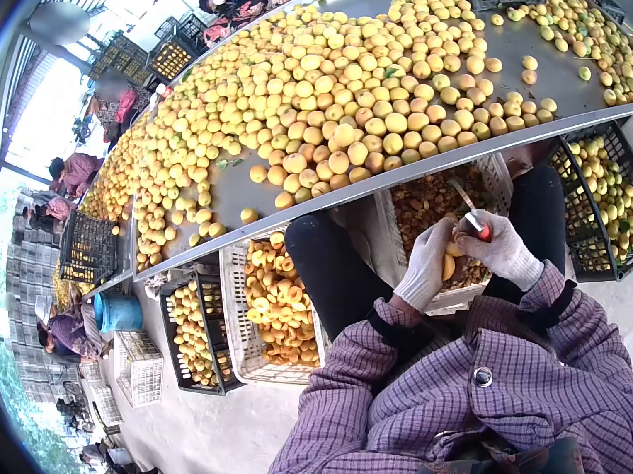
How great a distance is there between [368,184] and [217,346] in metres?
0.772

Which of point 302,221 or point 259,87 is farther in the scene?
point 259,87

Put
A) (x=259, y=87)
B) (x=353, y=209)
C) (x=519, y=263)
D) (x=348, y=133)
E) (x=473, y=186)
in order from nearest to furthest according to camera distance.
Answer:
(x=519, y=263) < (x=348, y=133) < (x=259, y=87) < (x=473, y=186) < (x=353, y=209)

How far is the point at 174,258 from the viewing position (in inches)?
26.27

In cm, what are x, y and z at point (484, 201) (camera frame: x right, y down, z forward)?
(50.5, -10.4, 64.3)

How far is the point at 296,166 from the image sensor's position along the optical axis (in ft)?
1.777

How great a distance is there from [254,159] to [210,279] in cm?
52.4

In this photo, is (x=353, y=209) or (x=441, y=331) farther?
(x=353, y=209)

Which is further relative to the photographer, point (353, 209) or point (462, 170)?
point (353, 209)

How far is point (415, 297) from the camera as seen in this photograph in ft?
1.120

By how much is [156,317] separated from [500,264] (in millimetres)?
1840

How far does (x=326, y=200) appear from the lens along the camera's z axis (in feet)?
1.608

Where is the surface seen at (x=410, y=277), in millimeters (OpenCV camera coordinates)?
(136, 61, 350)

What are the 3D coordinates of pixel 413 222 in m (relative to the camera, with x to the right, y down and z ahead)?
(0.303, -0.045, 0.760)

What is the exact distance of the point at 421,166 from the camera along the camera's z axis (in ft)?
1.366

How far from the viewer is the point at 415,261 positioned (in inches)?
13.75

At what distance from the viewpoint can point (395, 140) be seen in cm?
46.7

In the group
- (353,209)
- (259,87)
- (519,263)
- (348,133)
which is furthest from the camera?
(353,209)

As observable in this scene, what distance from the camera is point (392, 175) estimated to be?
44.0cm

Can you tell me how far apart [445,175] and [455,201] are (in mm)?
103

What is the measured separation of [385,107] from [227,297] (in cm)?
73.2

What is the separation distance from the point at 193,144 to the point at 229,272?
44.5 cm

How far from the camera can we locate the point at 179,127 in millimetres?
735
